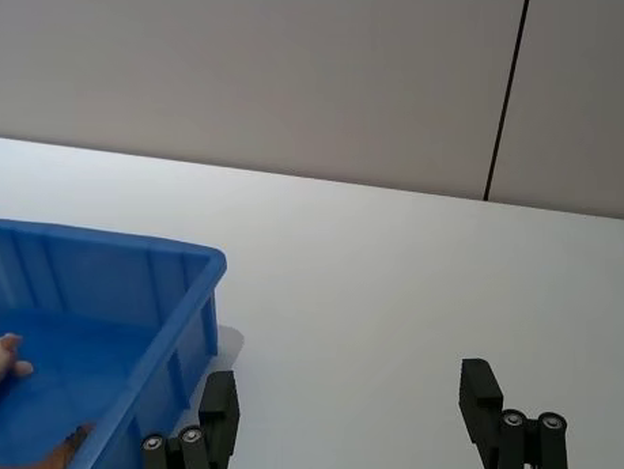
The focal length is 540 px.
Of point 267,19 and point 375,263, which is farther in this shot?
point 267,19

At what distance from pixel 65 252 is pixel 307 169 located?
0.30 m

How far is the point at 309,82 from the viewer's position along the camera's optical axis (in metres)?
0.55

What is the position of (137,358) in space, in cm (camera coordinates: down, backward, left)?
(8.3, -35.9, 11.5)

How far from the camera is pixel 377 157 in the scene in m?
0.58

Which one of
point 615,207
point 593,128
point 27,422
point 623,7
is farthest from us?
point 615,207

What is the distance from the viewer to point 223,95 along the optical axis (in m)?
0.58

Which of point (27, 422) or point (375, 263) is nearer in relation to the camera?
point (27, 422)

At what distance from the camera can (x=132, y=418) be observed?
9.60 inches

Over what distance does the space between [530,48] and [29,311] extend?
47.2cm

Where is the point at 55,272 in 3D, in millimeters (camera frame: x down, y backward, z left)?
(26, -375, 177)

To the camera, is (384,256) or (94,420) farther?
(384,256)

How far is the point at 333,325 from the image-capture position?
394mm

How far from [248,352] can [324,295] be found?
83 millimetres

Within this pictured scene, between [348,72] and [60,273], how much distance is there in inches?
12.86

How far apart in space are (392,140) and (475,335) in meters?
0.25

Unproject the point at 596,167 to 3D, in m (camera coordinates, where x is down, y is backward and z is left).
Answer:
(-0.066, -0.520, -0.283)

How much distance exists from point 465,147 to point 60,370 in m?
0.41

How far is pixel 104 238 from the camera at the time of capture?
358 mm

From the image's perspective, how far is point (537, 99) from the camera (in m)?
0.50

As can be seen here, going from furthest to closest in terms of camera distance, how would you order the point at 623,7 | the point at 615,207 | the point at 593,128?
the point at 615,207 → the point at 593,128 → the point at 623,7

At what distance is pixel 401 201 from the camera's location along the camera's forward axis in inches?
21.89

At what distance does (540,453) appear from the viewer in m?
0.14
